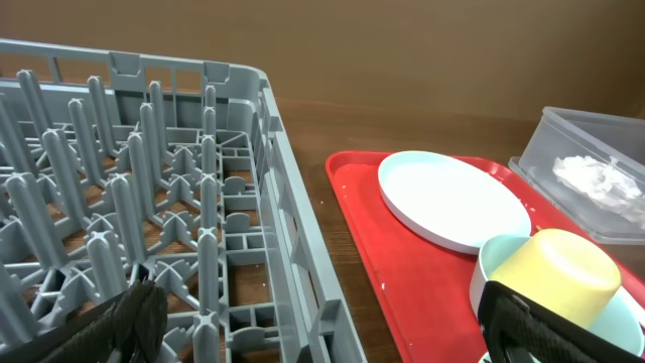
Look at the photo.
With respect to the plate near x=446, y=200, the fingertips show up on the left side of the frame.
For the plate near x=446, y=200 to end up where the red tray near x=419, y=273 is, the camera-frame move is 3 inches left, 3 inches down and 4 inches back.
